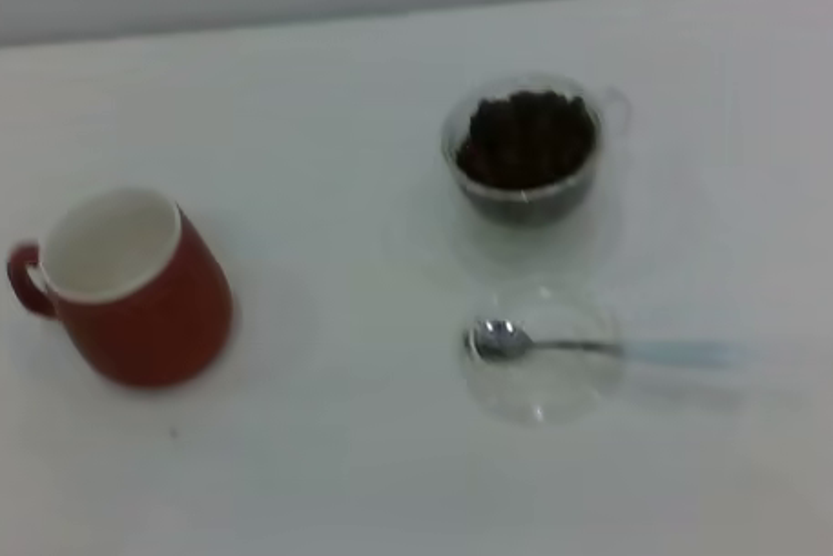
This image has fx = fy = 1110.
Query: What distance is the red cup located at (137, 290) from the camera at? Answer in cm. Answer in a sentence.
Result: From the viewpoint of this photo, the red cup located at (137, 290) is 55.9 cm away.
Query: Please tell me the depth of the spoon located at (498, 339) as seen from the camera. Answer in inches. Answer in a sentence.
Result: The camera sees the spoon located at (498, 339) at a depth of 23.7 in.
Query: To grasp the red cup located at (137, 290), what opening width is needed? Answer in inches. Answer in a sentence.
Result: A grasp on the red cup located at (137, 290) requires a jaw opening of about 3.4 in.
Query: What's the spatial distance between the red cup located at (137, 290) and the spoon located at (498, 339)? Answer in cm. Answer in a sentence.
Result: The straight-line distance between the red cup located at (137, 290) and the spoon located at (498, 339) is 19.4 cm.
